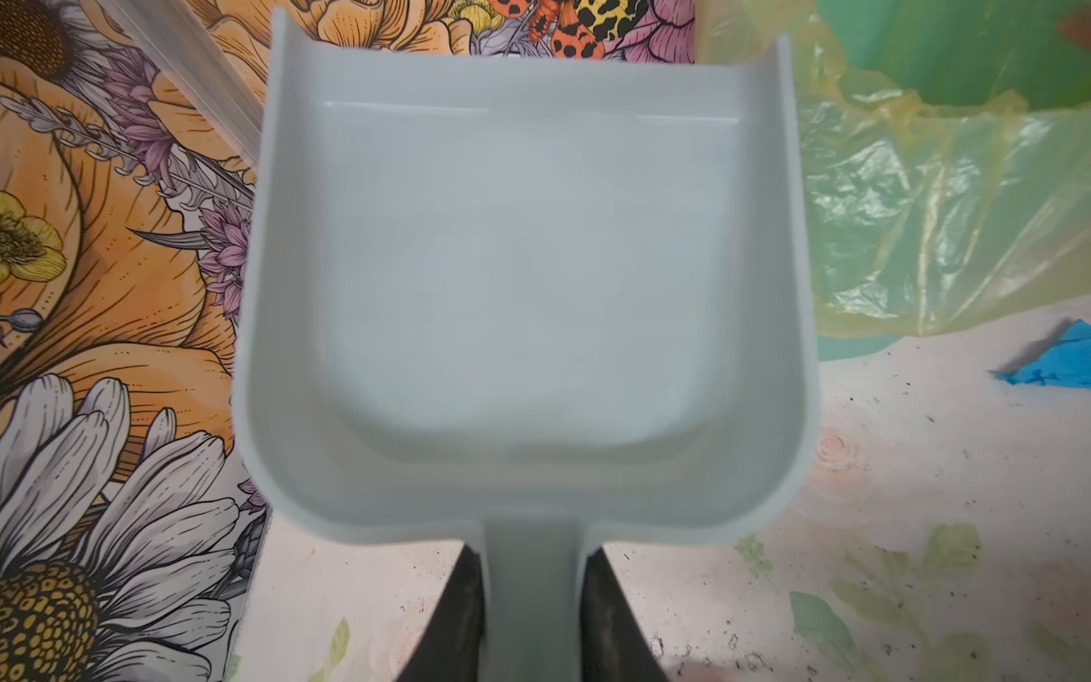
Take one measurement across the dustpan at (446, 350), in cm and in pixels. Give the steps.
Real size ≈ 12.3 cm
Opposite edges: (240, 338), (816, 372)
Apparent size = √((816 − 240)² + (372 − 338)²) = 577 px
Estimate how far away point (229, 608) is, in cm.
38.6
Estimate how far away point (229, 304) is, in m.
0.412
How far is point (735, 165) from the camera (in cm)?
10.6
